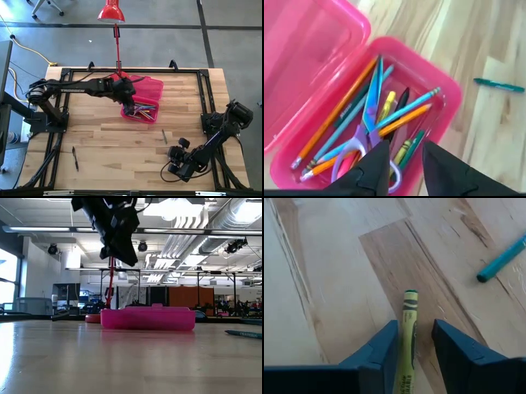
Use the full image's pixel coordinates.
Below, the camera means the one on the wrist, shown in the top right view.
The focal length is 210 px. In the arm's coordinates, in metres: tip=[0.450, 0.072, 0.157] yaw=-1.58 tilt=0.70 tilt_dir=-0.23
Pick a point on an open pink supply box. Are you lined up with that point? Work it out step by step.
Open pink supply box: pixel (450, 101)
Where the gripper would land if lowered vertically: (376, 170)
Error right in the image ≈ 0.094 m
Error up in the image ≈ 0.089 m
Image right, in the arm's axes = (cos(yaw), sin(yaw)) = (cos(-1.58), sin(-1.58)) = (-0.009, -1.000)
Image up, in the arm's axes = (-sin(yaw), cos(yaw)) = (1.000, -0.009)
Move = error right × image right + error up × image up = 0.094 × (-0.009, -1.000) + 0.089 × (1.000, -0.009) = (0.088, -0.095) m
Goal = tip + move = (0.450, 0.072) + (0.088, -0.095) = (0.538, -0.023) m
Distance to move = √(0.088² + (-0.095)²) = 0.129 m
Lined up (within 0.02 m)? 0.129 ≥ 0.02, so no
